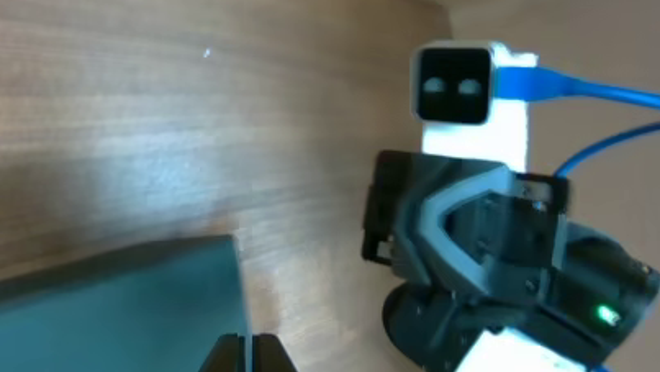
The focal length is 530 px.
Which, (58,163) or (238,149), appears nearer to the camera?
(58,163)

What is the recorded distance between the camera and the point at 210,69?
0.408 m

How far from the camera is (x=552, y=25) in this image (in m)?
0.814

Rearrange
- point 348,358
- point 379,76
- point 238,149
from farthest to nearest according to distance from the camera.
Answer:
point 379,76 → point 348,358 → point 238,149

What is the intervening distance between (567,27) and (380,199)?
62.6 centimetres

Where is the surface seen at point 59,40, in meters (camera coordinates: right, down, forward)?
(-0.163, -0.088, 0.298)

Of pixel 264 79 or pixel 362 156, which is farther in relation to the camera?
pixel 362 156

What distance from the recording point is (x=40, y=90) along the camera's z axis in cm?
28.5

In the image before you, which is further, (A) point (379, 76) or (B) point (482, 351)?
(A) point (379, 76)

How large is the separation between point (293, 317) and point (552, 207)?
0.823ft

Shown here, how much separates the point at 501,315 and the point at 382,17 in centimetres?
45.4

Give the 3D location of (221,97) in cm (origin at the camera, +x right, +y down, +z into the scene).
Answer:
(-8.7, -7.1, 41.5)

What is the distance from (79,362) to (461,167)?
189 mm

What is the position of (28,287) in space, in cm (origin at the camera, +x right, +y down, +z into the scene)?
(-13.0, 4.4, 21.4)

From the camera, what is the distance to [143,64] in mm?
352

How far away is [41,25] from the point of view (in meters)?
0.290

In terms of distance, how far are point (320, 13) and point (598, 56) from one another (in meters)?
0.442

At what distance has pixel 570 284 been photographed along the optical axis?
0.320m

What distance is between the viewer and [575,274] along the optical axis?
31.9cm

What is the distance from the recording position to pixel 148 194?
0.343 metres

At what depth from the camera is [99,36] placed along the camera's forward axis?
0.323 metres

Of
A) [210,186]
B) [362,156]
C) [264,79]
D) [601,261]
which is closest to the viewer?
[601,261]

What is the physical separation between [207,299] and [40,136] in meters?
0.134
